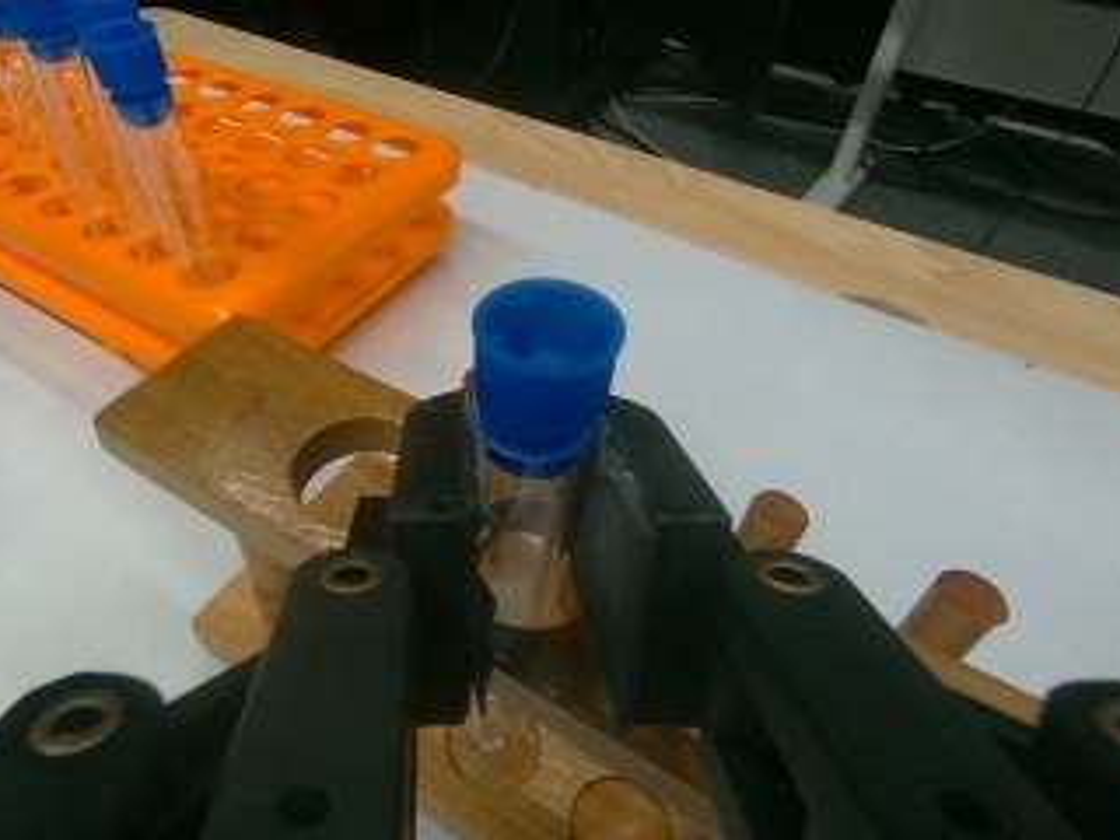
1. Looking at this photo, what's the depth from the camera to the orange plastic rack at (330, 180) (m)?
0.255 meters.
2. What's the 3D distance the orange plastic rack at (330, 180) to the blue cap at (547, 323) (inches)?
The distance is about 8.0 inches.
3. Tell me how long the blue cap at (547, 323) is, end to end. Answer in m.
close to 0.019 meters
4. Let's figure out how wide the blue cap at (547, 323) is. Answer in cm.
I'd say 1.2 centimeters.
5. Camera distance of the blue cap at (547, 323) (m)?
About 0.072 meters from the camera.
